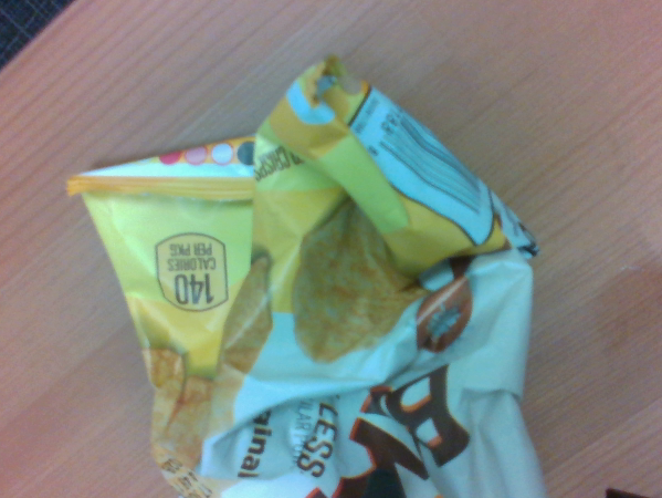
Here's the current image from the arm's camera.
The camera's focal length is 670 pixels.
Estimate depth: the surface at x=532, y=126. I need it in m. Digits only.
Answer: 0.147
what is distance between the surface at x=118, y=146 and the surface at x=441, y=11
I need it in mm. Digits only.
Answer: 77
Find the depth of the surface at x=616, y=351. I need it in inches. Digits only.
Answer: 6.1
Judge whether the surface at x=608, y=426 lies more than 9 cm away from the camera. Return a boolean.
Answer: True
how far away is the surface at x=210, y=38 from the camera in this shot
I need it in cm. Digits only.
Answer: 14.6
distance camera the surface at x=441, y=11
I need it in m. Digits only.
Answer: 0.144
